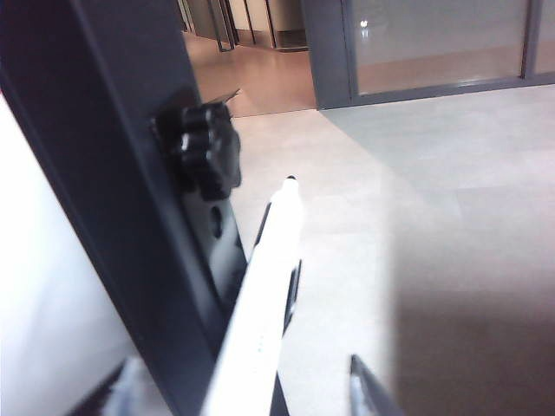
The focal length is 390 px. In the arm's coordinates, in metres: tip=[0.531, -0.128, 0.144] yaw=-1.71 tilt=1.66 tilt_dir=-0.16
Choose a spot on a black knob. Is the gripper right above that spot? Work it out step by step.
Black knob: pixel (209, 147)
Spot straight below the gripper: (245, 360)
Offset right in the picture: about 0.002 m
Offset up in the picture: about 0.012 m
Picture right, in the arm's axes = (cos(yaw), sin(yaw)) = (cos(-1.71), sin(-1.71)) = (-0.139, -0.990)
Picture up, in the arm's axes = (-sin(yaw), cos(yaw)) = (0.990, -0.139)
Move = offset right * picture right + offset up * picture up = 0.002 * (-0.139, -0.990) + 0.012 * (0.990, -0.139) = (0.012, -0.004) m
Target = tip + move = (0.531, -0.128) + (0.012, -0.004) = (0.543, -0.132) m
Distance to move = sqrt(0.012^2 + (-0.004)^2) = 0.013 m
Lined up (within 0.02 m)? 0.013 < 0.02, so yes
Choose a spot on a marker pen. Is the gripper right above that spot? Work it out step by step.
Marker pen: pixel (261, 303)
Spot straight below the gripper: (245, 360)
Offset right in the picture: about 0.004 m
Offset up in the picture: about 0.013 m
Picture right, in the arm's axes = (cos(yaw), sin(yaw)) = (cos(-1.71), sin(-1.71)) = (-0.139, -0.990)
Picture up, in the arm's axes = (-sin(yaw), cos(yaw)) = (0.990, -0.139)
Move = offset right * picture right + offset up * picture up = 0.004 * (-0.139, -0.990) + 0.013 * (0.990, -0.139) = (0.012, -0.006) m
Target = tip + move = (0.531, -0.128) + (0.012, -0.006) = (0.543, -0.134) m
Distance to move = sqrt(0.012^2 + (-0.006)^2) = 0.013 m
Lined up (within 0.02 m)? 0.013 < 0.02, so yes
